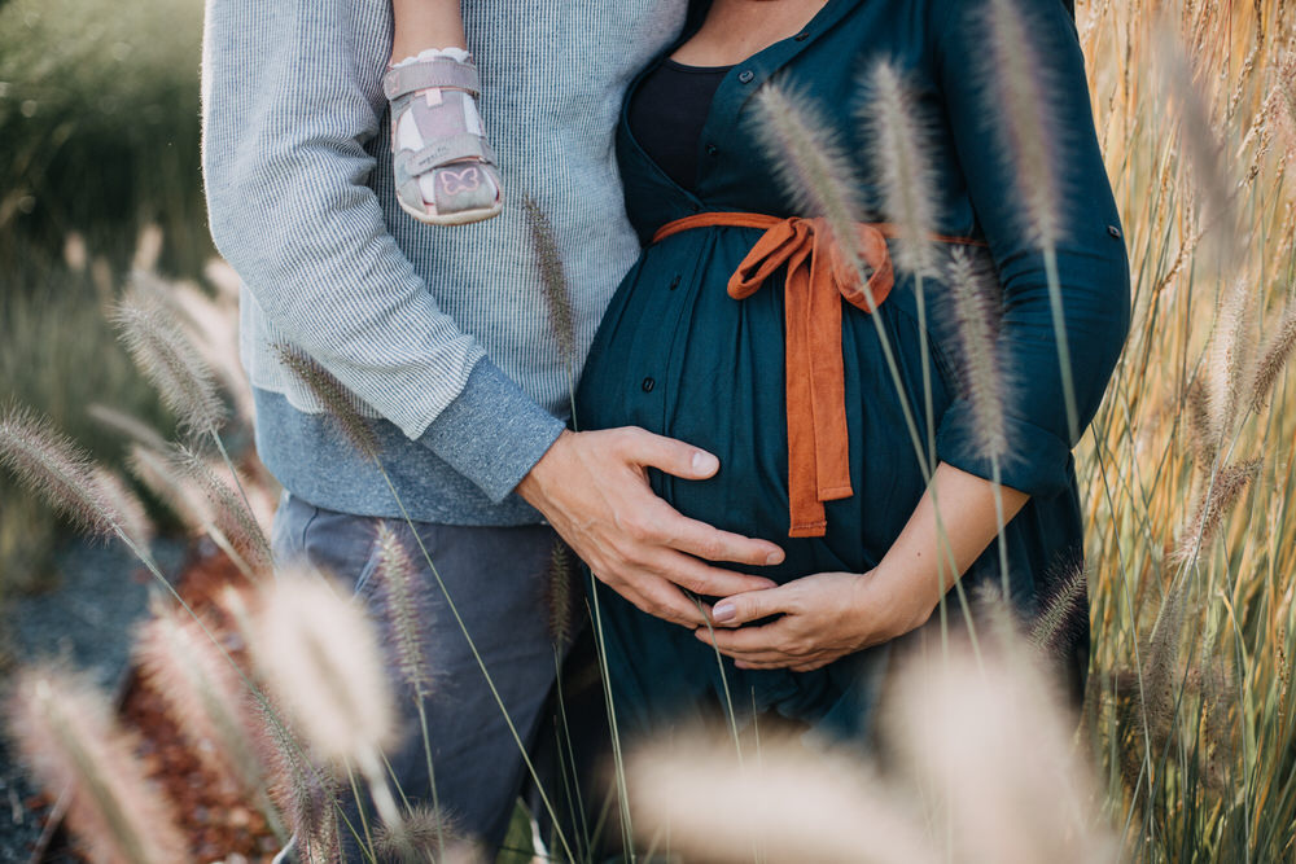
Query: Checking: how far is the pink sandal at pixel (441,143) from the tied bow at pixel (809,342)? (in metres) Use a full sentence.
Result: The Euclidean distance from the pink sandal at pixel (441,143) to the tied bow at pixel (809,342) measures 0.289 metres.
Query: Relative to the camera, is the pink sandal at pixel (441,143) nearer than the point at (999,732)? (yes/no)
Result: no
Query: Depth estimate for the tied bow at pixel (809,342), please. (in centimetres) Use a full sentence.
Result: The tied bow at pixel (809,342) sits 95.2 centimetres from the camera.
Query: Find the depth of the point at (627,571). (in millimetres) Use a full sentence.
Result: Looking through the camera, the point at (627,571) is about 963 millimetres away.
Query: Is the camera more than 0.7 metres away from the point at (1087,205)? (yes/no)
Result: yes
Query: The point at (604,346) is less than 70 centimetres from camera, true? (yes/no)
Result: no
